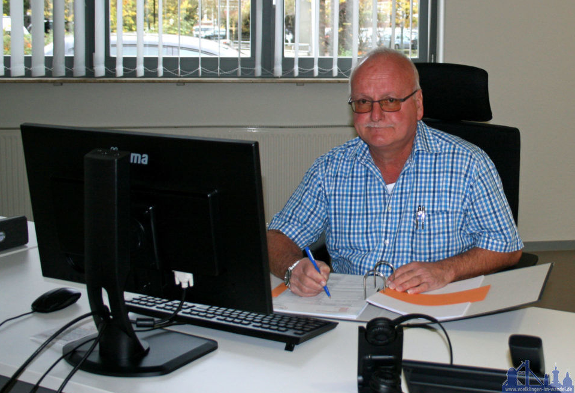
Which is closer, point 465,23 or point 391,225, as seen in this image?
point 391,225

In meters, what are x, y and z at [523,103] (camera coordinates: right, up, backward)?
(1.46, 0.58, -3.95)

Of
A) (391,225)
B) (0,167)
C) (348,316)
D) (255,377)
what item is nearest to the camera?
(255,377)

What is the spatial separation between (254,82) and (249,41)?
243mm

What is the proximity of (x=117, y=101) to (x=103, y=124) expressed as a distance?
0.54 feet

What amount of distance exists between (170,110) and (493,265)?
2.54 meters

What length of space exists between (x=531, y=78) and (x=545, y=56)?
0.16 meters

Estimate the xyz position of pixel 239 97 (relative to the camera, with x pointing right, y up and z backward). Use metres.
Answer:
(-0.29, 0.60, -3.85)

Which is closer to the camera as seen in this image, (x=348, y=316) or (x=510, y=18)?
(x=348, y=316)

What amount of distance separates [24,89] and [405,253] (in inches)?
110

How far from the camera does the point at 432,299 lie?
4.54ft

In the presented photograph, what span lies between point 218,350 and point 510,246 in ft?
3.08

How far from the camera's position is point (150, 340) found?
122cm

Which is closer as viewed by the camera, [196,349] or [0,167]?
[196,349]

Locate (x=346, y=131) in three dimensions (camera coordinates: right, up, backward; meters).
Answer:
(0.36, 0.40, -3.93)

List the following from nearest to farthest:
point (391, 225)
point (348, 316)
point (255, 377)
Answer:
point (255, 377), point (348, 316), point (391, 225)

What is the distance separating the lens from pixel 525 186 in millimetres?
4034

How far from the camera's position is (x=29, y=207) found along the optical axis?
12.4 feet

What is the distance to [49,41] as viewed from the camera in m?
3.65

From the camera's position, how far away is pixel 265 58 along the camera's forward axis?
3835 millimetres

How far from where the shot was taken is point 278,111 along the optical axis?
153 inches

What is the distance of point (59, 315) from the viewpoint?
4.53ft

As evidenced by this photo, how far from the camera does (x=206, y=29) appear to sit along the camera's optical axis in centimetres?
371
